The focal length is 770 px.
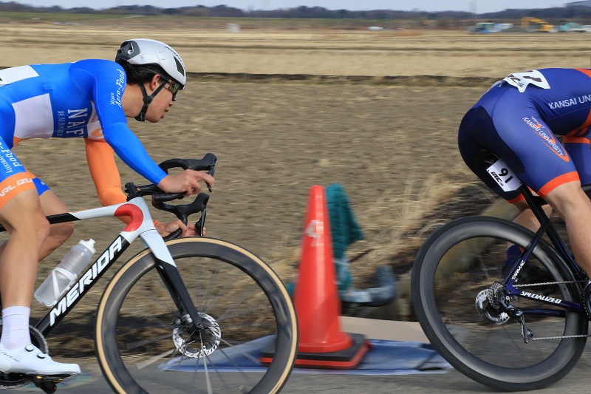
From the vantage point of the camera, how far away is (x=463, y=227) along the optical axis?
3.76m

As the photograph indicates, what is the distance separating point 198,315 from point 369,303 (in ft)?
5.58

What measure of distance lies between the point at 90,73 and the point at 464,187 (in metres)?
5.13

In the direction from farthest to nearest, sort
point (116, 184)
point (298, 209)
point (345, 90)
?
1. point (345, 90)
2. point (298, 209)
3. point (116, 184)

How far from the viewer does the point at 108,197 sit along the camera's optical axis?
13.0ft

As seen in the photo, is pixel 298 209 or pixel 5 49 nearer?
pixel 298 209

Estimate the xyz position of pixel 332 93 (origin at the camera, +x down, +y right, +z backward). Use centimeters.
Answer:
(-198, 72, -1467)

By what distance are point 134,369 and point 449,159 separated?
21.3 ft

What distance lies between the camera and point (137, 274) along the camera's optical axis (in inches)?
132

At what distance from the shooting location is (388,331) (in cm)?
455

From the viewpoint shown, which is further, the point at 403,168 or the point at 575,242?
the point at 403,168

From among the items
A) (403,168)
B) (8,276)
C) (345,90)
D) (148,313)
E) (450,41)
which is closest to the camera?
(8,276)

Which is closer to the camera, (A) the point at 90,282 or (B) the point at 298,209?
(A) the point at 90,282

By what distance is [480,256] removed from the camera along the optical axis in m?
4.07

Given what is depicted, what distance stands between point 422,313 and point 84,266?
162 centimetres

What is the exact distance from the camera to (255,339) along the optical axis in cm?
426

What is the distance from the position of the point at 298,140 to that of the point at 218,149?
3.92 ft

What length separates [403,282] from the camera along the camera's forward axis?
4.89 meters

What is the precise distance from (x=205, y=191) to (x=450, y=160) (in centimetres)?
307

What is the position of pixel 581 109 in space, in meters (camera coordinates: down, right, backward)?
(-0.45, 1.47, -3.95)

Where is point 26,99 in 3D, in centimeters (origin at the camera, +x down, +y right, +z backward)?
(-46, -128, -364)

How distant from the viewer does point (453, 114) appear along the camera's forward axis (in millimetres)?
12414

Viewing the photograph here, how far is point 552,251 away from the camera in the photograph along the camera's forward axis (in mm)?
3844
